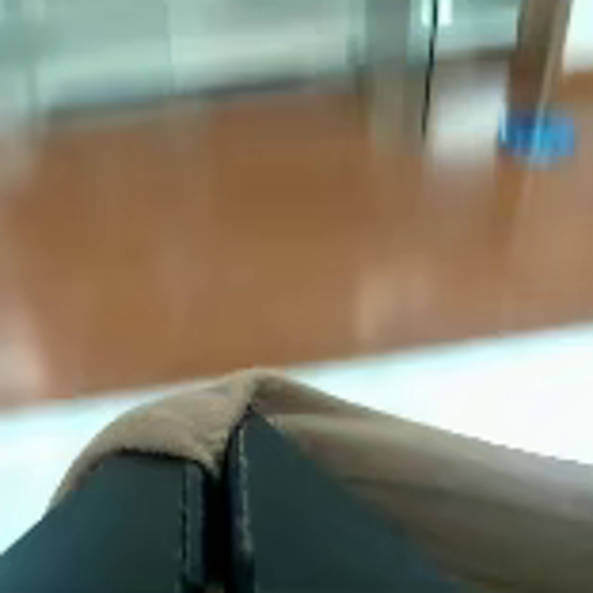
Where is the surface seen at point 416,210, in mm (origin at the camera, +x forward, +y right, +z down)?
(1154, 149, -107)

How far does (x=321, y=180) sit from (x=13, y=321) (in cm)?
44.3

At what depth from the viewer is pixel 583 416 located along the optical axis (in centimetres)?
88.4

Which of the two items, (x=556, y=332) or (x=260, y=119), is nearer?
(x=556, y=332)

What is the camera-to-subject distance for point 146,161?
1.261m

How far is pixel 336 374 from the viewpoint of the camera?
0.935 m

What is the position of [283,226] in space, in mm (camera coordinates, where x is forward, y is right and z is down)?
(1135, -17, -87)

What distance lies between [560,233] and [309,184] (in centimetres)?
31.8

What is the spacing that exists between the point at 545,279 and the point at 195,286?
0.394m

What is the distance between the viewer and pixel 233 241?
1115 millimetres

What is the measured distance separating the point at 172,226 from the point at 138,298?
0.140m

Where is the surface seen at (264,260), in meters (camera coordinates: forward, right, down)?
(1.084, -0.038, -0.043)

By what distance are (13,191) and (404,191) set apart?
524 millimetres

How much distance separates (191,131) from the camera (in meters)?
1.320

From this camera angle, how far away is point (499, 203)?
1162 millimetres

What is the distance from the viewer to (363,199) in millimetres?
1175

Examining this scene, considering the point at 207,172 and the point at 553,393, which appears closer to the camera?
the point at 553,393

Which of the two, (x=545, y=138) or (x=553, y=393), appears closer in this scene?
(x=553, y=393)

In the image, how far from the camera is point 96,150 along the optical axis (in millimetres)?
1292

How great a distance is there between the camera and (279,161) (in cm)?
124.8

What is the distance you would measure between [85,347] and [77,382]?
5.3cm
